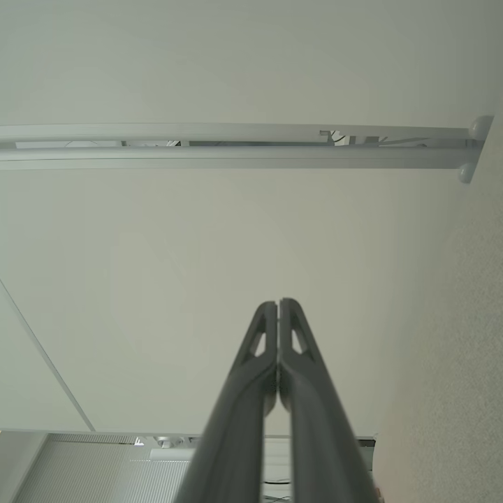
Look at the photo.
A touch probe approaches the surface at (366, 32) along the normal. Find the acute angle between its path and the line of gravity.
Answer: roughly 87 degrees
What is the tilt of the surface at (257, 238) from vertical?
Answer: roughly 3 degrees
